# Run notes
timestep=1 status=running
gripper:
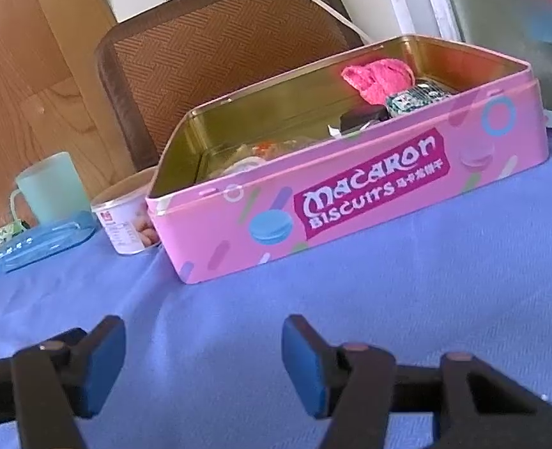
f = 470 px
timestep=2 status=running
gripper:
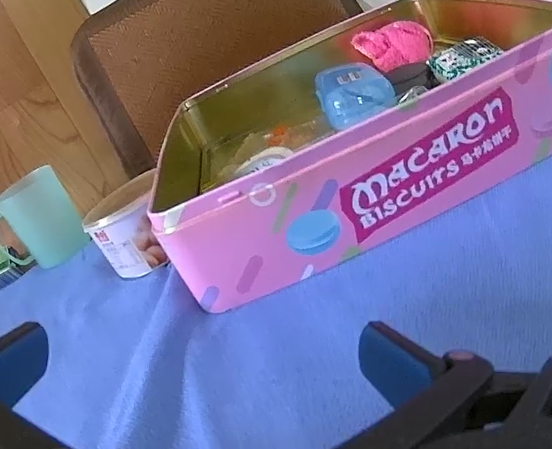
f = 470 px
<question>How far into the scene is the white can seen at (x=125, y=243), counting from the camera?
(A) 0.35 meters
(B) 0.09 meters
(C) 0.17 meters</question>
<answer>A</answer>
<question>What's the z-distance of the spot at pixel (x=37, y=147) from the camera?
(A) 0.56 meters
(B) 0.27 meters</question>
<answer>A</answer>
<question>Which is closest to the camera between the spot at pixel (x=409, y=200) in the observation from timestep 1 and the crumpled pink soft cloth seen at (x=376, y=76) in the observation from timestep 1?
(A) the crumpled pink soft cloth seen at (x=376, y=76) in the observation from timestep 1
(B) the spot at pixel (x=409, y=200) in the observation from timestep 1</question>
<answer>B</answer>
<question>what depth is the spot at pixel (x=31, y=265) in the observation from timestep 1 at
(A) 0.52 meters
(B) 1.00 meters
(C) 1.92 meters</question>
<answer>A</answer>
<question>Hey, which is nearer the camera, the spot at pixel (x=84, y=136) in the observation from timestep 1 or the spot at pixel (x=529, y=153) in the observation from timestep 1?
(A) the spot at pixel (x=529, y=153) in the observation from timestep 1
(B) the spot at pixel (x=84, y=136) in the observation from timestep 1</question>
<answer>A</answer>
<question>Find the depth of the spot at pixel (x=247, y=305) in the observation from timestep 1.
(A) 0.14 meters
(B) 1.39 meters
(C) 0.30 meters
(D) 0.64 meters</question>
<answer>C</answer>
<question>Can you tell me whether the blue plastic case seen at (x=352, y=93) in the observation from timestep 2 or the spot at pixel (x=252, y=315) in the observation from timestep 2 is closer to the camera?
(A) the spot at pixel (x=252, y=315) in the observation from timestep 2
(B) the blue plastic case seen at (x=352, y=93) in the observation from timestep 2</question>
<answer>A</answer>
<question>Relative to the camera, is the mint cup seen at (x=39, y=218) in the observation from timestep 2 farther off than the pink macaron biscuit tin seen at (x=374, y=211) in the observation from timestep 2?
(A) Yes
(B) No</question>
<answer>A</answer>
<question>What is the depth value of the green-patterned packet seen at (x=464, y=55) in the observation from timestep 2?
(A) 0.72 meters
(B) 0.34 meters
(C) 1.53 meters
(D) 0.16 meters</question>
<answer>B</answer>
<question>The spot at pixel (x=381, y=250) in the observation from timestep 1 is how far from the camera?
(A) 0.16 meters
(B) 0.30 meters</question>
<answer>B</answer>
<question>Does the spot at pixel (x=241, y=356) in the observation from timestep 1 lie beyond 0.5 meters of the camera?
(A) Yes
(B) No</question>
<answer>B</answer>
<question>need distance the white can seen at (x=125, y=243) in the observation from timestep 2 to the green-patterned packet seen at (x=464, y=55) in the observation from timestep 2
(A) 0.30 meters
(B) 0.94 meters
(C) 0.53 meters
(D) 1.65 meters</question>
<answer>A</answer>
